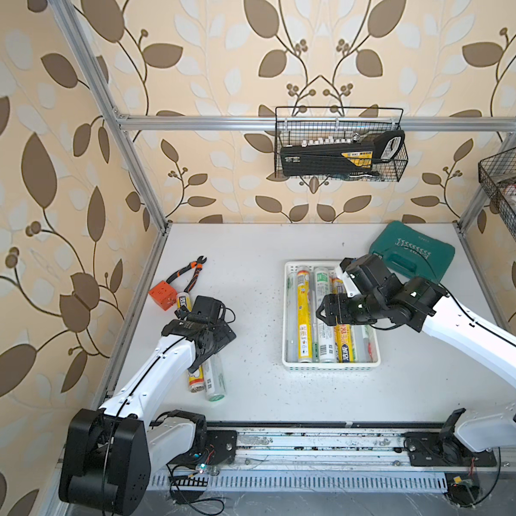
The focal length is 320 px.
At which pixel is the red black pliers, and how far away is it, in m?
(198, 265), 1.095 m
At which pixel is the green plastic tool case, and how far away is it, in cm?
(407, 249), 108.9 cm
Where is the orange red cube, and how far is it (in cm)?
(162, 294), 96.9 cm
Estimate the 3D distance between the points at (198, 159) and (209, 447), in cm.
82.7
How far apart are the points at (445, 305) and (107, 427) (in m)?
0.53
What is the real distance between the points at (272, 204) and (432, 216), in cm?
62.5
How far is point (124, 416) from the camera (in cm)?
42.7
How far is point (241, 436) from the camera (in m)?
0.78
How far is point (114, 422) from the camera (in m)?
0.43
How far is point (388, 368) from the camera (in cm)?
88.3
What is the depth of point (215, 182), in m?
1.11
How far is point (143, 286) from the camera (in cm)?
111.1
